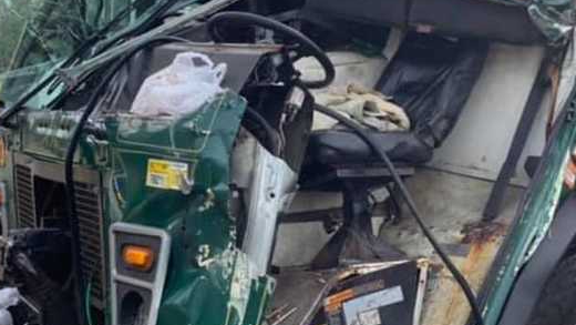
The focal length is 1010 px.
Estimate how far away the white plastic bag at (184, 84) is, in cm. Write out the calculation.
Opposite edges: (139, 117), (213, 60)
Actual size ~ 26.2 cm
Apparent size = sqrt((213 - 139)**2 + (117 - 60)**2) = 93 px
Depth = focal length * actual size / apparent size = 1010 * 26.2 / 93 = 284.5 cm
